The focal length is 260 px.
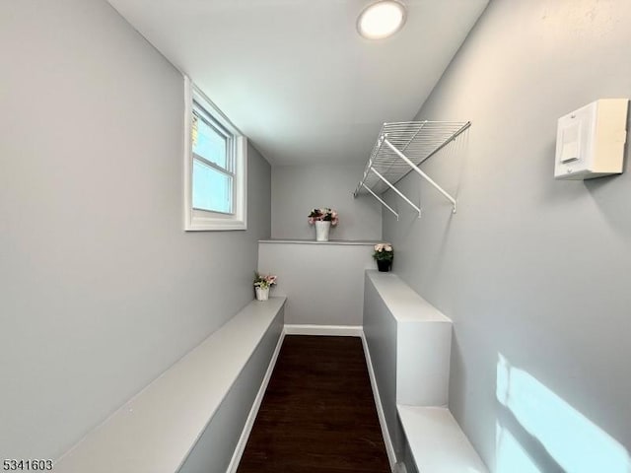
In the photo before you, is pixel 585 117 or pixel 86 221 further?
pixel 86 221

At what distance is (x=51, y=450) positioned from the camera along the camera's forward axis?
2.79 feet

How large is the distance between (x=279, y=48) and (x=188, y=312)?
1.59m

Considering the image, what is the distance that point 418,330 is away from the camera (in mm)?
1299

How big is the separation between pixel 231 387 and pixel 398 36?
1895 millimetres

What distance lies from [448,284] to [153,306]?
152 cm

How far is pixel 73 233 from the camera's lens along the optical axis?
0.91 metres

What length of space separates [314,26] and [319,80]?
416 millimetres

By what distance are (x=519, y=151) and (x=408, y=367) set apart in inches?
42.1

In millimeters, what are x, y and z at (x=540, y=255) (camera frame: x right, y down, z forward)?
(629, 54, 716)

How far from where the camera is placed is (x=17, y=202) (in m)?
0.75

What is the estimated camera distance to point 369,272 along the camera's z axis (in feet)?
9.62

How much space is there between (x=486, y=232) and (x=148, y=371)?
1668mm

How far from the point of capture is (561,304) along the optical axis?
2.11ft

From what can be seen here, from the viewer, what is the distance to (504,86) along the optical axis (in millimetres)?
892

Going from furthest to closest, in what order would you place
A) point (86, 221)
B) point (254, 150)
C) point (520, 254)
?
point (254, 150) → point (86, 221) → point (520, 254)

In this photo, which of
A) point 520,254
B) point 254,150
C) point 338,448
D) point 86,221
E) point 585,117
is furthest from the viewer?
point 254,150

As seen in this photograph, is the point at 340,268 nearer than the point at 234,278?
No

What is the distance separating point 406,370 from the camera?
1.31 metres

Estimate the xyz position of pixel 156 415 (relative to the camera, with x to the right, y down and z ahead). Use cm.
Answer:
(-68, 77, 110)

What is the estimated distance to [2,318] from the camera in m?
0.72

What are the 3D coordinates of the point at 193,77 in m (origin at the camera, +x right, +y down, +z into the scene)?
(-0.74, -0.97, 1.57)

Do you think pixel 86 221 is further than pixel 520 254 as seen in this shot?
Yes
